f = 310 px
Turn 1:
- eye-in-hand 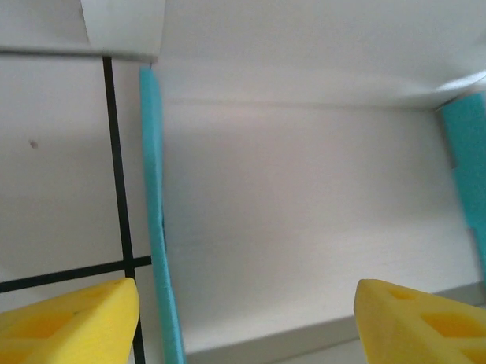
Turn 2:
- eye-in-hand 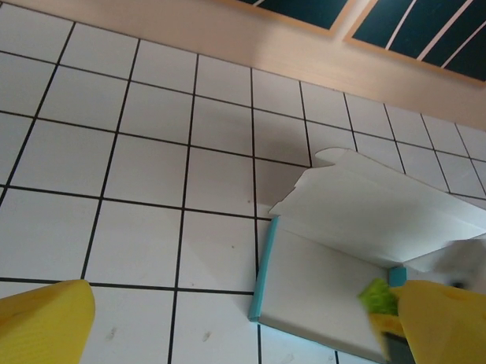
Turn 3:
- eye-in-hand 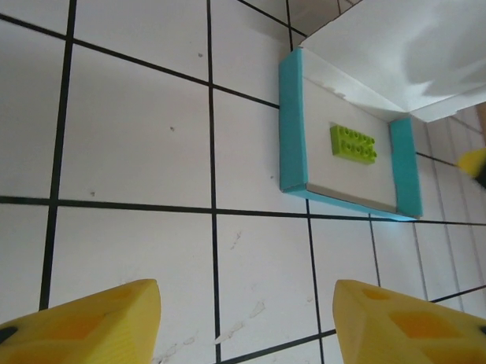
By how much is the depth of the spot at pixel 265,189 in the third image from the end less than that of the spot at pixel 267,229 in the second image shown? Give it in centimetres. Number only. 26.8
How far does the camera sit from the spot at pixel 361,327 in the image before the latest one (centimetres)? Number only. 40.5
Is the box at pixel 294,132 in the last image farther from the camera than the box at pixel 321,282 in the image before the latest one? no
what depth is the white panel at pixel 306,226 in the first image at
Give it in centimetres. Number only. 16.3
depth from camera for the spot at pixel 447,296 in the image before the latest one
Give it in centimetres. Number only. 7.7
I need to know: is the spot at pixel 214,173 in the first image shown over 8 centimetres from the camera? yes
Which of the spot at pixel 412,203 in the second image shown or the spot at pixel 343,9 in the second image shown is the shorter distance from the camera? spot at pixel 412,203 in the second image shown
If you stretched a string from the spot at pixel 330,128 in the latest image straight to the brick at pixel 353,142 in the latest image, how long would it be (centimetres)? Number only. 3.0
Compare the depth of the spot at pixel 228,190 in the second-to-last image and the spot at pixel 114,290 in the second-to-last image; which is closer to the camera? spot at pixel 114,290 in the second-to-last image
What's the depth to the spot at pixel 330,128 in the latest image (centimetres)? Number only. 33.1
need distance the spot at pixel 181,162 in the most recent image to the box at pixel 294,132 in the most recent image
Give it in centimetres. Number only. 10.6
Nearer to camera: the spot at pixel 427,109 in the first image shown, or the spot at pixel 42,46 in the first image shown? spot at pixel 42,46 in the first image shown
